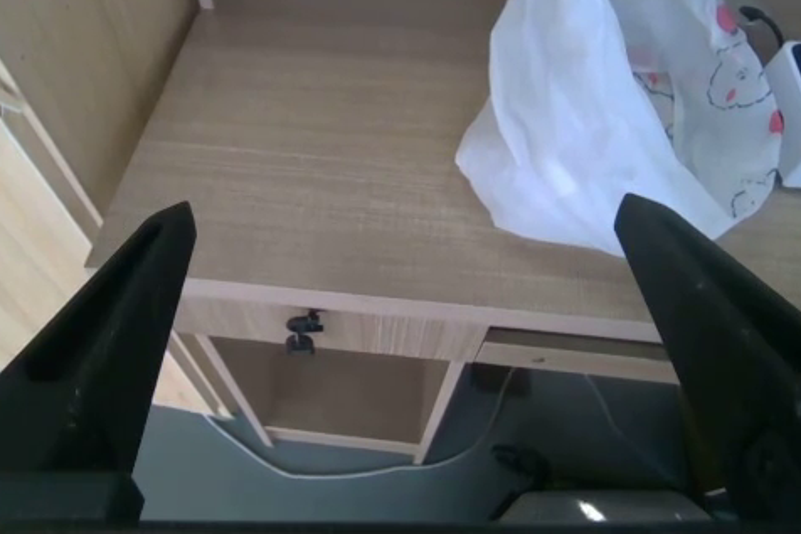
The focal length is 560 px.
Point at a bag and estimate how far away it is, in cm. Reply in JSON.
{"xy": [604, 96], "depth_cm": 36.1}
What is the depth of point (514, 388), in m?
1.07
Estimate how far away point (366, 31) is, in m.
0.57
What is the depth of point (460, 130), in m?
0.49
